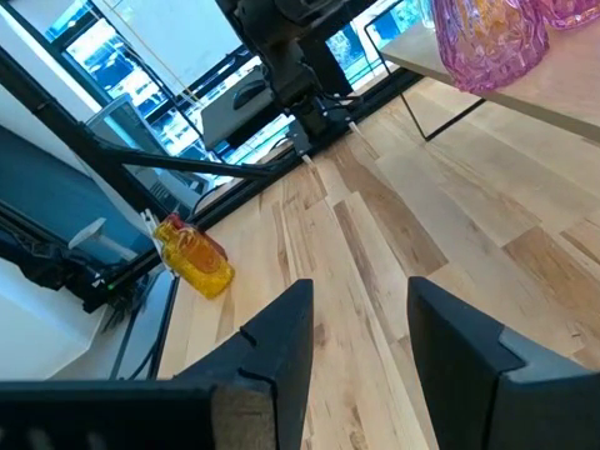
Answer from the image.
The surface at <123, 35> and the surface at <130, 153> are 3.076 metres apart.
Between the surface at <109, 275> and the surface at <450, 409>, the one that comes first in depth is the surface at <450, 409>.
The distance separating the surface at <334, 80> and the surface at <109, 275> is roughly 0.772 metres.
The straight-line distance between the surface at <45, 104> and the surface at <450, 409> is 0.809 metres.
